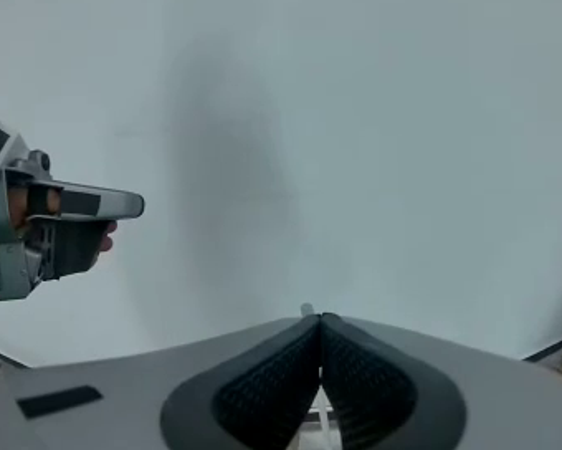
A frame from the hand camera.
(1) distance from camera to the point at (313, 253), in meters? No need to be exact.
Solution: 0.65 metres
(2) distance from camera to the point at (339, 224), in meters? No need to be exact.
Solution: 0.62 metres
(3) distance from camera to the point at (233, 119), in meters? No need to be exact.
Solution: 0.56 metres
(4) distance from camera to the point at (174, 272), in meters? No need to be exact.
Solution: 0.72 metres
